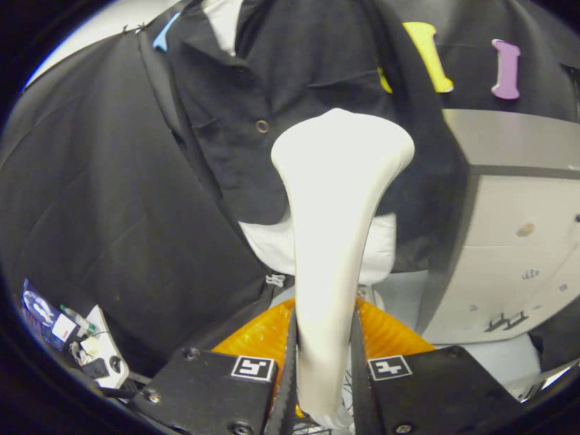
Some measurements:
the white form at (265, 242) camera depth:
44.9 cm
measured depth of the surface at (483, 231):
22.9 cm
the shirt at (286, 95) distance from lens:
26.5 cm
true distance the surface at (488, 162) to the white form at (265, 242):
40.6 cm
